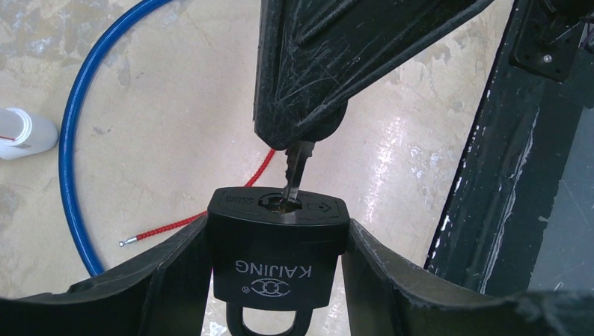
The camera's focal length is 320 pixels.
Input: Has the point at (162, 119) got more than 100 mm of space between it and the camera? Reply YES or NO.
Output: YES
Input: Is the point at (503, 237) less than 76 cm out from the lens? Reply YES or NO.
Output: YES
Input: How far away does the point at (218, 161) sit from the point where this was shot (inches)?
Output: 13.1 in
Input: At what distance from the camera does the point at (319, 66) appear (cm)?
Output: 10.1 cm
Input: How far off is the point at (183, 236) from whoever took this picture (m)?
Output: 0.111 m
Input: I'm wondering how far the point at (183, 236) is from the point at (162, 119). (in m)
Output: 0.254 m
